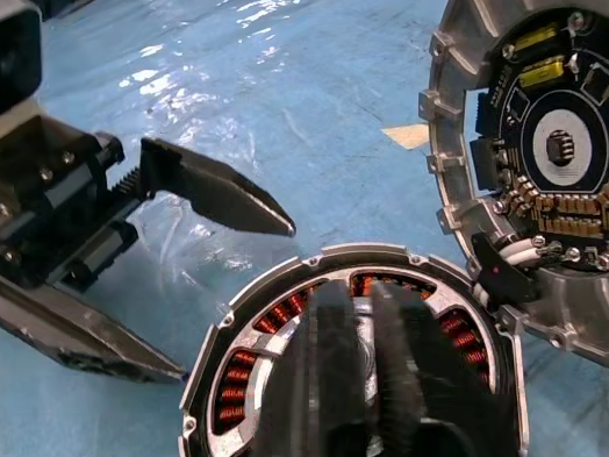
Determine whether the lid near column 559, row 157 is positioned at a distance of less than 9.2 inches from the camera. Yes
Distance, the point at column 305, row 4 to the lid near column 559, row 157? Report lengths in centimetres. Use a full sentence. The distance separating the point at column 305, row 4 and the lid near column 559, row 157 is roughly 34.8 centimetres.
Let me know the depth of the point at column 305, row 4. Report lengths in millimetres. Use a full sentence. The depth of the point at column 305, row 4 is 393 millimetres.
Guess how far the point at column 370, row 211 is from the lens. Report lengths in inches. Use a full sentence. In this image, the depth of the point at column 370, row 211 is roughly 8.3 inches.
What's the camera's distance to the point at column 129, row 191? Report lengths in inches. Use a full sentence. The z-distance from the camera to the point at column 129, row 191 is 7.7 inches.
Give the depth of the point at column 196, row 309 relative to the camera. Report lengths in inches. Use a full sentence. Measured from the camera, the point at column 196, row 309 is 7.7 inches away.
